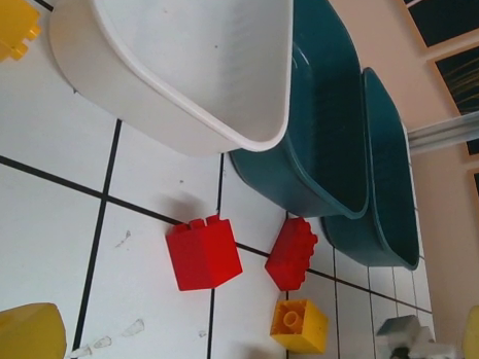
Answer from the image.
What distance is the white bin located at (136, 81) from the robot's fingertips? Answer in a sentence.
From the end effector fingertips to the white bin located at (136, 81) it is 15.7 centimetres.
